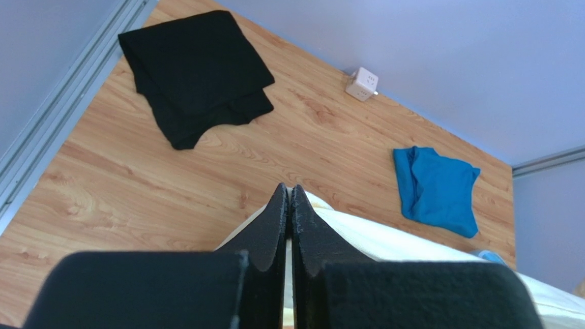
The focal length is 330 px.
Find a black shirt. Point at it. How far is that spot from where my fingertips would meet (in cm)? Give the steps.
Where the fingertips would meet: pixel (290, 191), depth ≈ 14.9 cm
Black shirt: pixel (195, 69), depth ≈ 66.7 cm
Forward = object depth − fingertip depth = 66.7 − 14.9 = 51.8 cm
Right of the fingertips ≈ -19.5 cm
Down from the fingertips ≈ -18.0 cm
Total distance = √(forward² + right² + down²) = √(51.8² + (-19.5)² + (-18.0)²) = 58.2 cm
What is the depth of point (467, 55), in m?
0.733
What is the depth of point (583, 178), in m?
0.881
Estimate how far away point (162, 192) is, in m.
0.588
